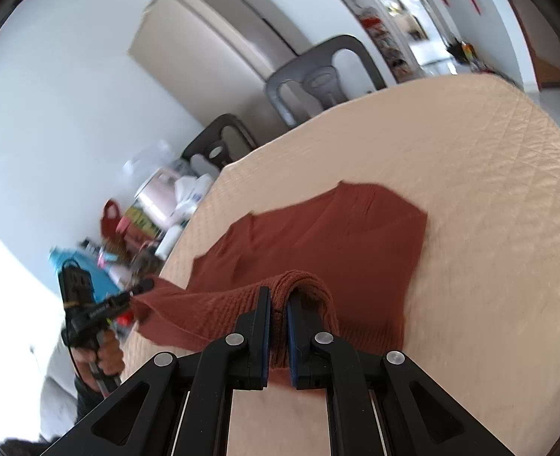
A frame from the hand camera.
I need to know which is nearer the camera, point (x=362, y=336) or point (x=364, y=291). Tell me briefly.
Point (x=362, y=336), I think.

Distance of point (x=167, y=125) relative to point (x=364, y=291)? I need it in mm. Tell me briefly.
Estimated: 1390 millimeters.

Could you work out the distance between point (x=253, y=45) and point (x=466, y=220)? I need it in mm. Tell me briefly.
~1164 millimeters

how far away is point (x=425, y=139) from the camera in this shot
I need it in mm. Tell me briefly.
Approximately 260 millimeters.

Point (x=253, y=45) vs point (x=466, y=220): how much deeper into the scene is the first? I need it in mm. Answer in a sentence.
Depth difference is 707 millimeters.

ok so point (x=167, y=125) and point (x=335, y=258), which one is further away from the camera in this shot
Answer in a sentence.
Point (x=167, y=125) is more distant.

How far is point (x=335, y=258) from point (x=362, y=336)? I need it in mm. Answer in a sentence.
It comes to 83 millimeters.

